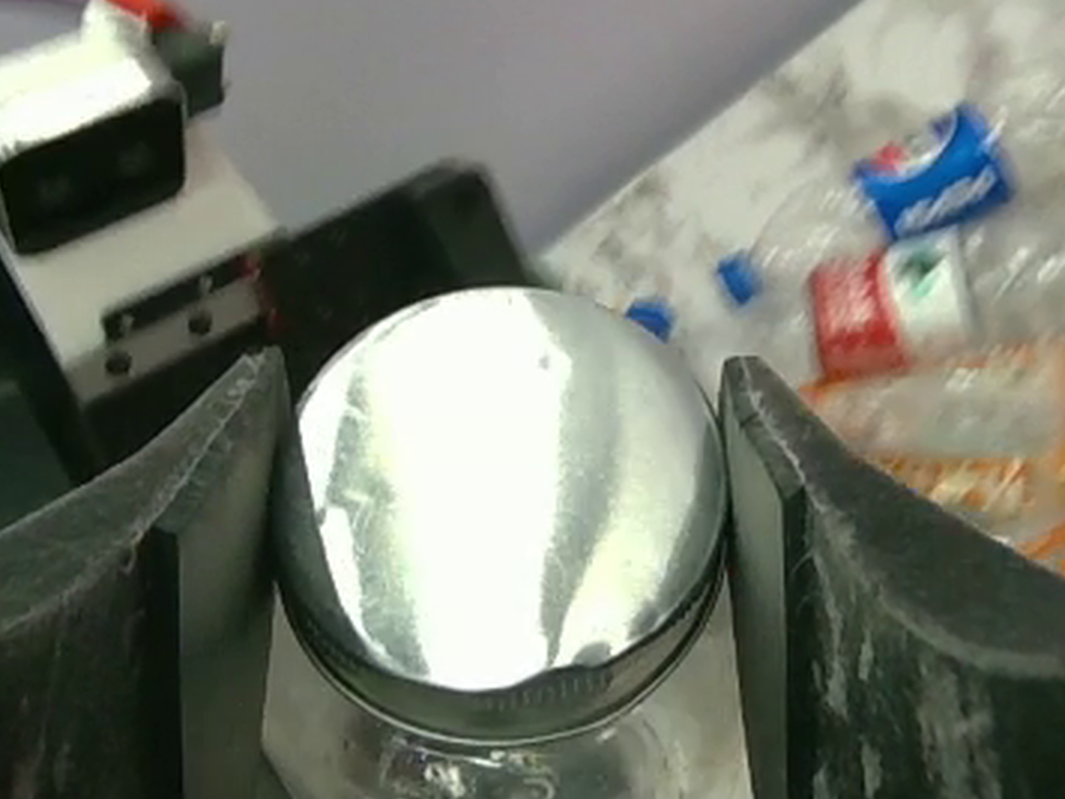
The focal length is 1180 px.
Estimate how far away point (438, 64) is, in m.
0.80
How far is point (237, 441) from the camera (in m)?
0.12
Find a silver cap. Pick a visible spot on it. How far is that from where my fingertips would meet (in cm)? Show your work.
Where the fingertips would meet: pixel (522, 387), depth ≈ 14.9 cm
Silver cap: pixel (504, 507), depth ≈ 12.4 cm
Ahead = object depth - fingertip depth = 12.4 - 14.9 = -2.5 cm
Right of the fingertips ≈ -0.1 cm
Down from the fingertips ≈ 1.0 cm
Total distance = √(ahead² + right² + down²) = √((-2.5)² + (-0.1)² + 1.0²) = 2.7 cm
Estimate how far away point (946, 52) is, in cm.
78.5
